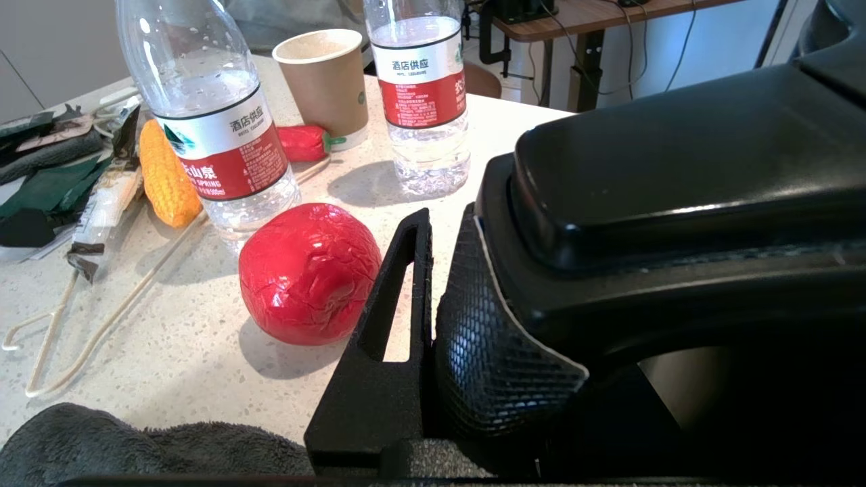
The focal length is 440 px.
Suppose a cable pulls the red ball and the tan paper cup toward the lens at the same speed. Does the tan paper cup arrive first? no
If you cut the picture in two and binned the half with the grey cloth @ column 73, row 444, which half, left or right, did you bin? left
In a selfie-style mirrored version of this photo, is the grey cloth @ column 73, row 444 on the left side? no
